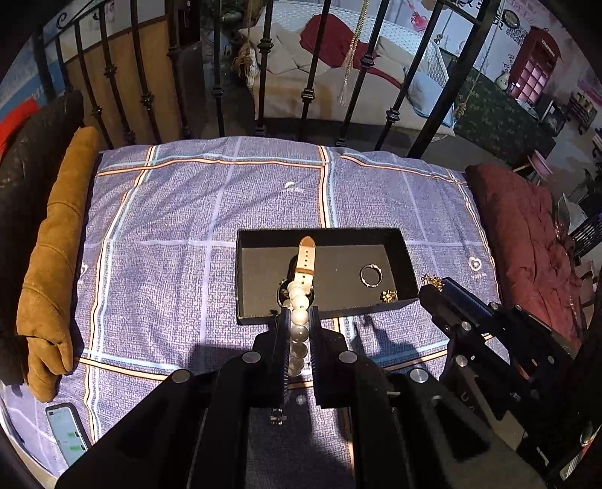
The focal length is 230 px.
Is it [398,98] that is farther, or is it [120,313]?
[398,98]

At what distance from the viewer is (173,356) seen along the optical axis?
0.645 feet

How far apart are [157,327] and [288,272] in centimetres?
16.6

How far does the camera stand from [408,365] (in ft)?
0.763

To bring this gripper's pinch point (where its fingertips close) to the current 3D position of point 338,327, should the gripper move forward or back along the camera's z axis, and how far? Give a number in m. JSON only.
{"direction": "forward", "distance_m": 0.120}

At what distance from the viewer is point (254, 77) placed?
818 millimetres

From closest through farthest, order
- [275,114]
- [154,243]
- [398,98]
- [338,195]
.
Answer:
1. [154,243]
2. [338,195]
3. [398,98]
4. [275,114]

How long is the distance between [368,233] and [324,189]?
0.344 ft

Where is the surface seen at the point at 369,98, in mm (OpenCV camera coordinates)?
(326, -734, 881)

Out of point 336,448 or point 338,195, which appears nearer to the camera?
point 336,448

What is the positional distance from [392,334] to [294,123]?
1034 mm

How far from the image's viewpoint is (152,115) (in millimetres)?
484

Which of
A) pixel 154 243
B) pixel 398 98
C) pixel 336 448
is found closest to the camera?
pixel 336 448

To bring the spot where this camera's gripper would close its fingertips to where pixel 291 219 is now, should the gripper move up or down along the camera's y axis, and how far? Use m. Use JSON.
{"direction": "up", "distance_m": 0.080}

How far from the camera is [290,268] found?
0.900ft

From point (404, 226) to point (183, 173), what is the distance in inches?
13.85

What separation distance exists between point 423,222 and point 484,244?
144mm

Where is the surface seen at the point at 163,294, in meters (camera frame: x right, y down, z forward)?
(-0.156, 0.047, 0.227)

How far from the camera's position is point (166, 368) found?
7.33 inches

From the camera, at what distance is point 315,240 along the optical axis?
277 mm

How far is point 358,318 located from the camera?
259mm

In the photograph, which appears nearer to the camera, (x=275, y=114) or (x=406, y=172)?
(x=406, y=172)

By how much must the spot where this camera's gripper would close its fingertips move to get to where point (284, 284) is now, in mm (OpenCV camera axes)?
(-18, 1, 130)

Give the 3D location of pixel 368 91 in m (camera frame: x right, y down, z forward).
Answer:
(0.332, -0.793, 0.896)

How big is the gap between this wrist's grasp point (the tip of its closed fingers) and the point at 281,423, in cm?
14.7

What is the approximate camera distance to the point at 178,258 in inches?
9.94
